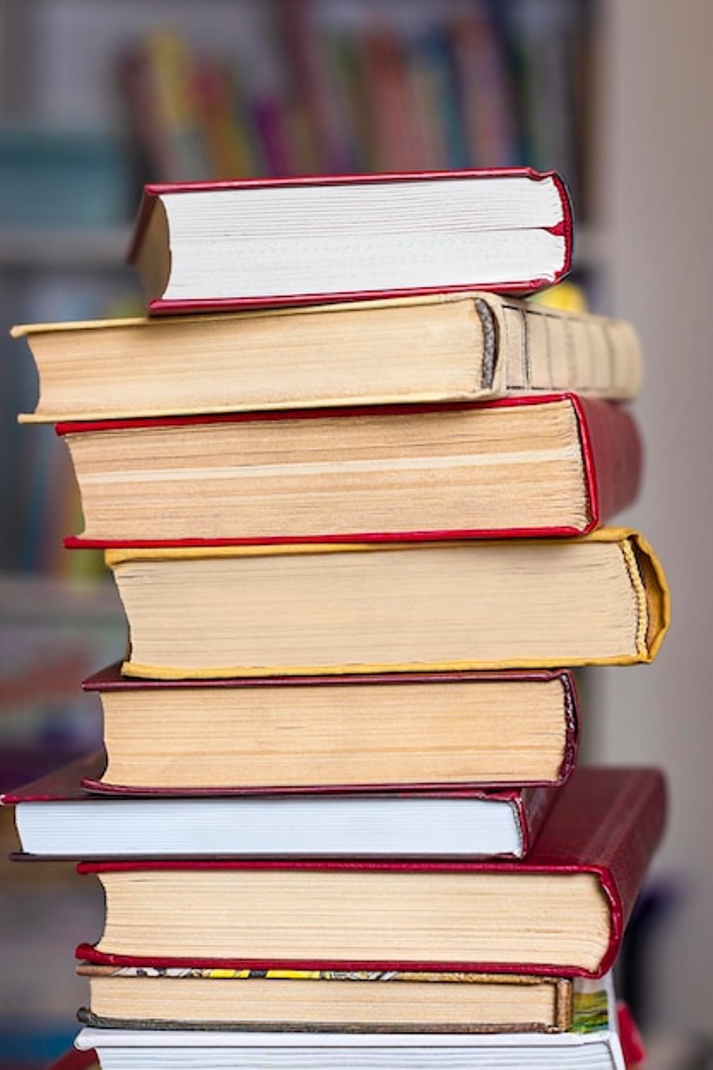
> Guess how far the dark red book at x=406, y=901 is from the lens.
Approximately 678 mm
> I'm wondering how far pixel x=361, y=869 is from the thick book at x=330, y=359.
Approximately 139 mm
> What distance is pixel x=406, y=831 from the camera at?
Approximately 675 mm
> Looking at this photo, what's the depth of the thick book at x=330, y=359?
Approximately 674 mm
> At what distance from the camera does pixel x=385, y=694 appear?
Approximately 679 mm
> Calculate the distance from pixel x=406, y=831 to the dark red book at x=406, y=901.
Approximately 20 mm
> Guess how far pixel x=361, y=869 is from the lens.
Approximately 676 mm
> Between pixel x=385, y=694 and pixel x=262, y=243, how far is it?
Approximately 128 mm
